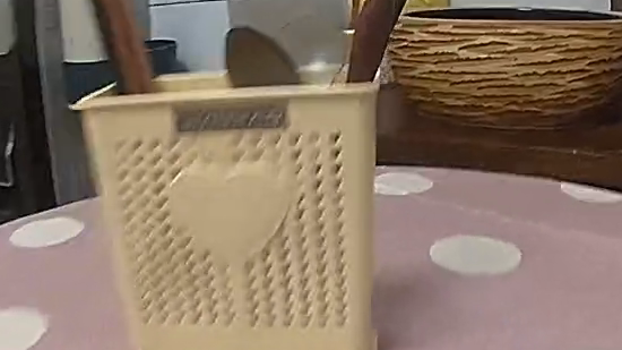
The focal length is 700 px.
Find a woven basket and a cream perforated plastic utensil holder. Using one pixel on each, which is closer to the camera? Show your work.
Woven basket: at (503, 68), depth ≈ 80.5 cm
Cream perforated plastic utensil holder: at (239, 196), depth ≈ 32.2 cm
Comparison: 32.2 < 80.5
Answer: cream perforated plastic utensil holder
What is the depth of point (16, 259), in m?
0.553
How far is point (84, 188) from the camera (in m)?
1.030
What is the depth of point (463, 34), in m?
0.811
